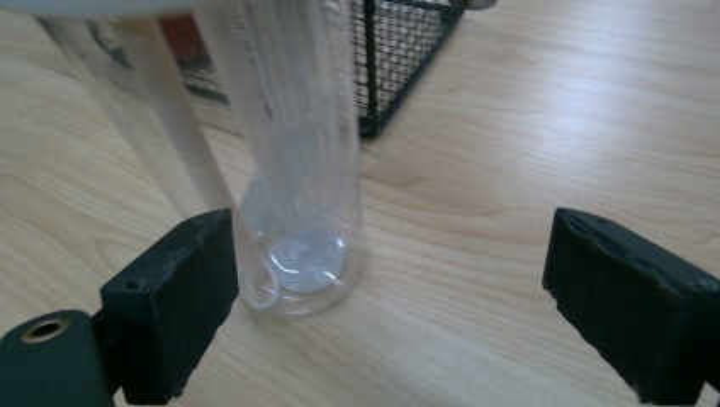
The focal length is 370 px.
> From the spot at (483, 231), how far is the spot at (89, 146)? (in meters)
about 0.283 m
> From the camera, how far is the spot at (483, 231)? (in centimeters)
about 20.4 cm
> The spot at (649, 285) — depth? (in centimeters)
about 6.1 cm
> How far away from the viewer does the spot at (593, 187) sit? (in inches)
about 8.6 in
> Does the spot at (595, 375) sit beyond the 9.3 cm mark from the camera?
yes
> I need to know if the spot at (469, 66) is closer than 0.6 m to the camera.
yes
